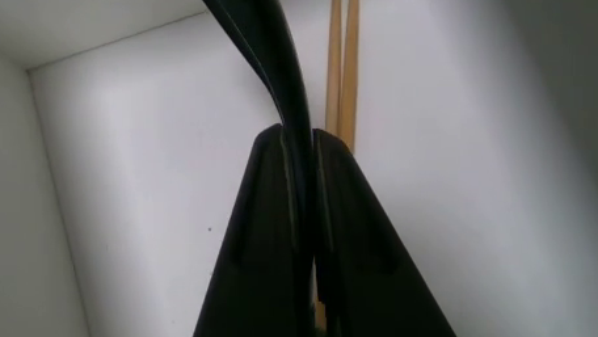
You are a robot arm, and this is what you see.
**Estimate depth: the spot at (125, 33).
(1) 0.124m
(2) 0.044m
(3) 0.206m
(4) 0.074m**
3

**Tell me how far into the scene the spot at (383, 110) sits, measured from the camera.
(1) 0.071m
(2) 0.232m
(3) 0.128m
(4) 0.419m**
2

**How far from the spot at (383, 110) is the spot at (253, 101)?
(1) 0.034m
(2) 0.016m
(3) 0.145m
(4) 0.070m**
4

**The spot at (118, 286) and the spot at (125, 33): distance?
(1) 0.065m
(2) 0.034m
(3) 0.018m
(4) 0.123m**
4

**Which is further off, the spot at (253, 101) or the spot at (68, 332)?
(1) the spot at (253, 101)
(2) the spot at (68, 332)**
1

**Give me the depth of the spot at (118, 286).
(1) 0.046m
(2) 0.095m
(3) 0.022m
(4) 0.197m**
4

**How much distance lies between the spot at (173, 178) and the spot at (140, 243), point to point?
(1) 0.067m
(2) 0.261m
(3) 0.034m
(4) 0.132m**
3

